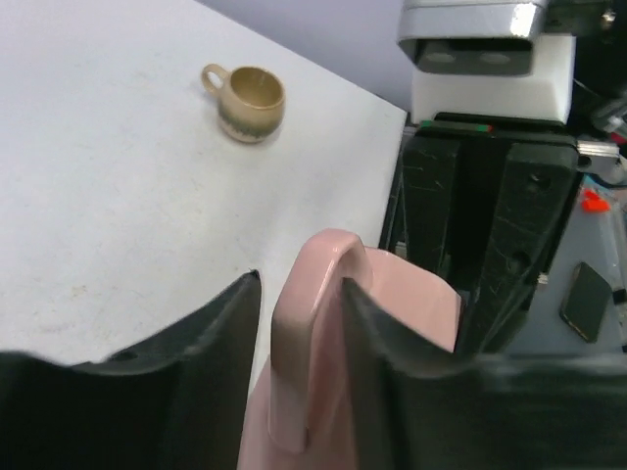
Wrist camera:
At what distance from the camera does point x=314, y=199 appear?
61.8 centimetres
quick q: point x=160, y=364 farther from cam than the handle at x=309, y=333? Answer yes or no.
no
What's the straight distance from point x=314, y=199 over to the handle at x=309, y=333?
50.4 centimetres
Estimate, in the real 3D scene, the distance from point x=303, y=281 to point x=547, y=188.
9.7 centimetres
